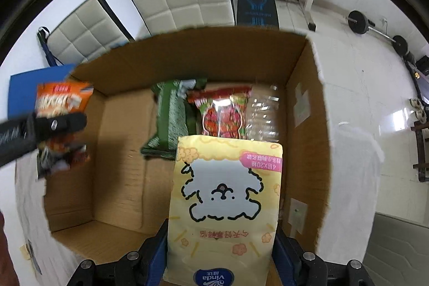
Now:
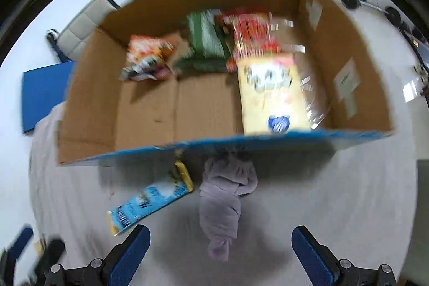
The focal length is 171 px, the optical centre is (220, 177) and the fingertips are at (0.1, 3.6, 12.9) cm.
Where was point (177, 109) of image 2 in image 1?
[145, 191]
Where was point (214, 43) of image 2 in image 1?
[179, 136]
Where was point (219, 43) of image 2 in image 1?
[186, 132]
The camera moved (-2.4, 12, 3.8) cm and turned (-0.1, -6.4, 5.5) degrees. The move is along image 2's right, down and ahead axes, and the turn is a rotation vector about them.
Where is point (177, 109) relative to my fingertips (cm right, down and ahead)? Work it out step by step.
In image 1: (145, 191)
Lens distortion: too large to triangulate
Estimated depth ≈ 21.1 cm
Right of the camera ≈ -5.7 cm
Down from the camera ≈ -9.2 cm
Offset = (right, down, depth) − fingertips = (-5.7, -9.2, 21.1) − (0.1, 3.6, 12.9) = (-5.8, -12.8, 8.2) cm
Between the fingers? no
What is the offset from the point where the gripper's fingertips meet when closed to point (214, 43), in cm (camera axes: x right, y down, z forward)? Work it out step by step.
In image 1: (179, 136)
Lens distortion: too large to triangulate
Estimated depth ≈ 16.2 cm
Right of the camera ≈ -0.7 cm
Down from the camera ≈ -16.4 cm
Offset = (right, down, depth) − fingertips = (-0.7, -16.4, 16.2) − (0.1, 3.6, 12.9) = (-0.8, -20.0, 3.3) cm
Between the fingers? no
